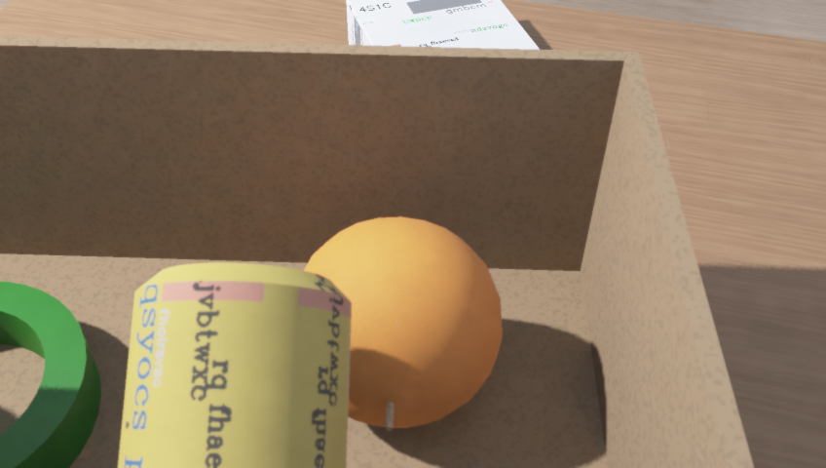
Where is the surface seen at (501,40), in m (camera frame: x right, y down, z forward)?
(0.051, -0.111, 0.491)

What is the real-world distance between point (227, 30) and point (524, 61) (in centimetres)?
29.7

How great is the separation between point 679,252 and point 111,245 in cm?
26.9

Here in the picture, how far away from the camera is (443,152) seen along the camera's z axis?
358 mm

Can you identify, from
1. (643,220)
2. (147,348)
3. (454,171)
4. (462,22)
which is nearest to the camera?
(147,348)

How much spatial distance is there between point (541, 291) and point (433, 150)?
89 mm

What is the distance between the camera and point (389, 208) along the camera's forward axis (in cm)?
38.1

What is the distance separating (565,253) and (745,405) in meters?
0.101

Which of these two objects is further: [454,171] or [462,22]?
[462,22]

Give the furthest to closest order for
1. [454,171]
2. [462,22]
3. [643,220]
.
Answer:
[462,22]
[454,171]
[643,220]

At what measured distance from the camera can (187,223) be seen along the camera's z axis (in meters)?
0.393

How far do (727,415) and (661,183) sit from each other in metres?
0.087

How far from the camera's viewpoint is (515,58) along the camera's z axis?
325 mm

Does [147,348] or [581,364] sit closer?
[147,348]

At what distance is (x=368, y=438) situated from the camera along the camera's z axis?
340 mm

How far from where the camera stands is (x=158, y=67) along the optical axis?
1.094 feet

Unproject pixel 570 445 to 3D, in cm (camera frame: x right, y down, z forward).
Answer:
(6.2, 8.4, 33.9)

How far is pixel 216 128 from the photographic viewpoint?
353 mm

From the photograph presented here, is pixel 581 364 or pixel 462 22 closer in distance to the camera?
pixel 581 364

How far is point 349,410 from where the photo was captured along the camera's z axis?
312 mm

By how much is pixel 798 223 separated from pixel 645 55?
6.38 inches

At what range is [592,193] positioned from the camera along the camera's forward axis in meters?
0.371

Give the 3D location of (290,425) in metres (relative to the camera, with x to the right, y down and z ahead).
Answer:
(-0.031, 0.049, 0.219)
